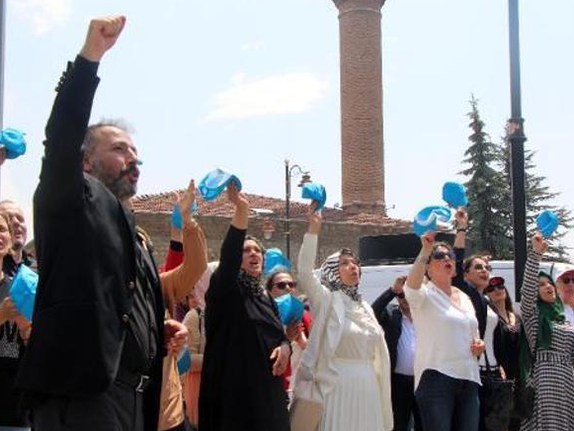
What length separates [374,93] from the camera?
38154 millimetres

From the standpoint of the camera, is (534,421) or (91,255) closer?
(91,255)

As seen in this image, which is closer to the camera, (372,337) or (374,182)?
(372,337)

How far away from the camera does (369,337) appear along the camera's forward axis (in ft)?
20.7

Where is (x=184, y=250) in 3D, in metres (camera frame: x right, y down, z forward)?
(-0.50, 0.17, 4.18)

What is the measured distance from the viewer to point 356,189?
1512 inches

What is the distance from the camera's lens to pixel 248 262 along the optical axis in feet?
18.9

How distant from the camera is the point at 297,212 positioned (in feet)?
120

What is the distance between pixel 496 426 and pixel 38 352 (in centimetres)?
476

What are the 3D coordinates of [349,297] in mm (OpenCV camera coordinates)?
(468, 613, 6466)

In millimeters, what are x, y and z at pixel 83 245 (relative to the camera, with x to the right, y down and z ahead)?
(-710, 105, 2994)

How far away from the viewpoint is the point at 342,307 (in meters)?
6.30

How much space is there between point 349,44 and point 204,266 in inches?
1378

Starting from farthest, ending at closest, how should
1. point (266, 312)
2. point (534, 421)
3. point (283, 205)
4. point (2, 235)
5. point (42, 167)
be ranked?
point (283, 205)
point (534, 421)
point (266, 312)
point (2, 235)
point (42, 167)

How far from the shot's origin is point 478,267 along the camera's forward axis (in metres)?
7.74

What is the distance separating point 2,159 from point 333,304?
2566 mm

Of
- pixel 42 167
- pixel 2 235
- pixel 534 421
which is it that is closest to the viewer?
pixel 42 167

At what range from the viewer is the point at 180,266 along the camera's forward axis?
165 inches

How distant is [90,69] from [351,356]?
12.5 feet

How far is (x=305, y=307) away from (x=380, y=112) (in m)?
31.4

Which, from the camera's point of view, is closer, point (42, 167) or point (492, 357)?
point (42, 167)

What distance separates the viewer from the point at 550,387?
7.16m

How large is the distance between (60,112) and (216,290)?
265cm
